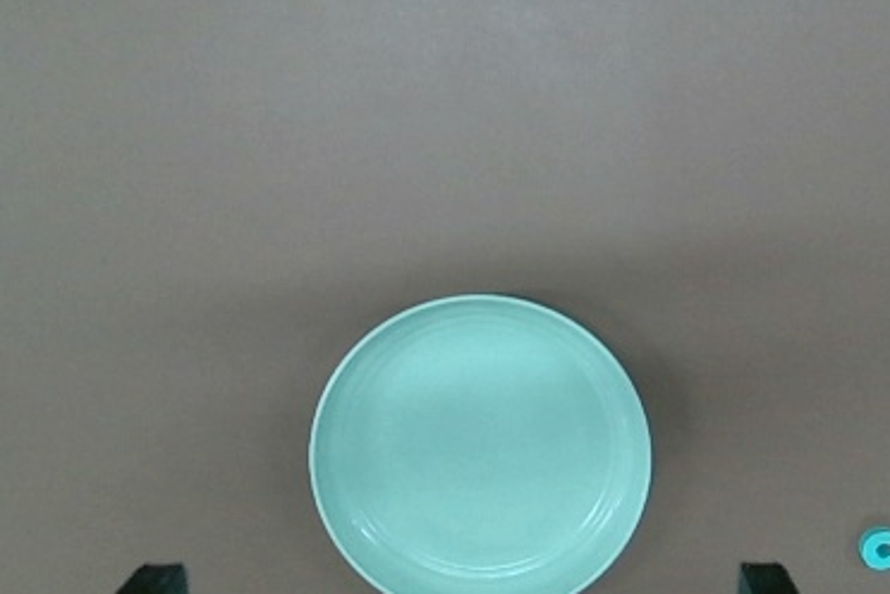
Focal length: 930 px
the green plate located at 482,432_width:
19.6 cm.
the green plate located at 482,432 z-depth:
55.5 cm.
